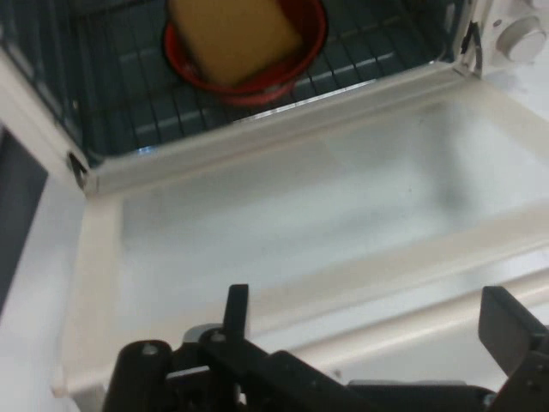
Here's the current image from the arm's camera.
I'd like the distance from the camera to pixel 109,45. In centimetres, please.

59.1 centimetres

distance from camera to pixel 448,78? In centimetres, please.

52.8 centimetres

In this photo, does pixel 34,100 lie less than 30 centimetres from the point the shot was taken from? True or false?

False

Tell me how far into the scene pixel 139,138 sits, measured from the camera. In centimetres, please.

52.9 centimetres

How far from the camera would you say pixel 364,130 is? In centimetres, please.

55.7 centimetres

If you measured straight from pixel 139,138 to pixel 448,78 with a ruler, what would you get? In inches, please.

12.5 inches

